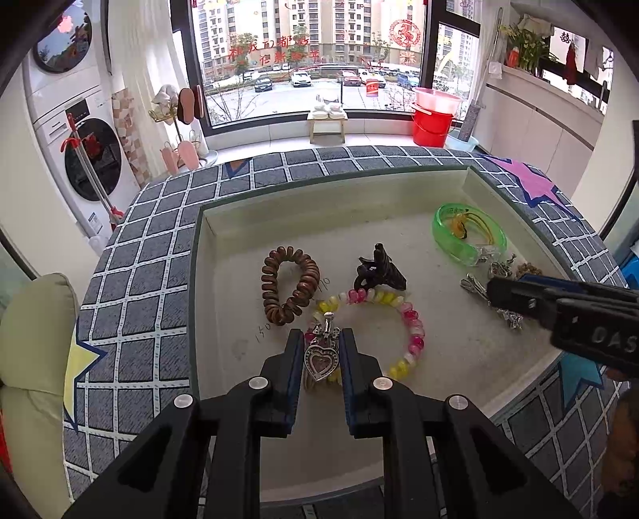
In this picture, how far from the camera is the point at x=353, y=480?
about 0.094 m

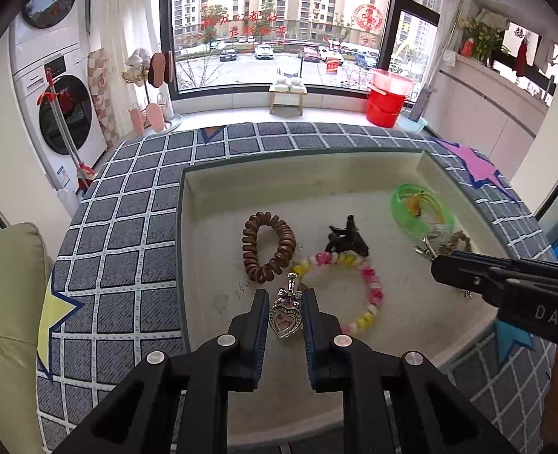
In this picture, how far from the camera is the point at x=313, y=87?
about 1.629 m

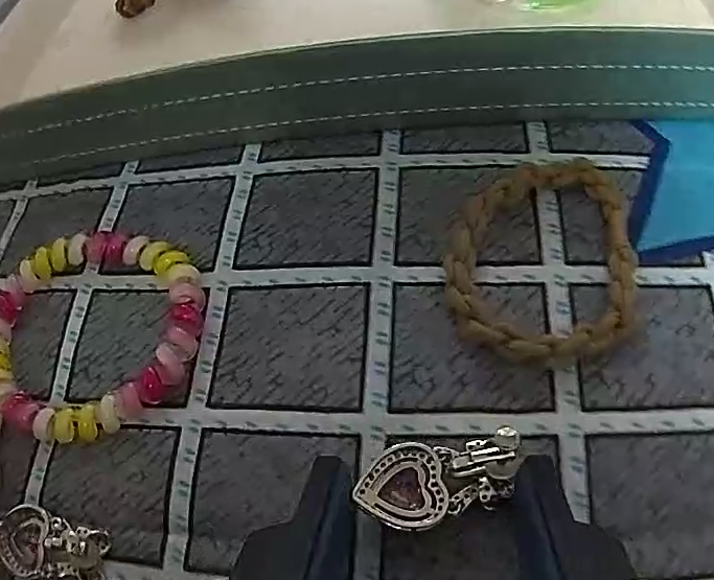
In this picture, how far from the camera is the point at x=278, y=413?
about 0.145 m

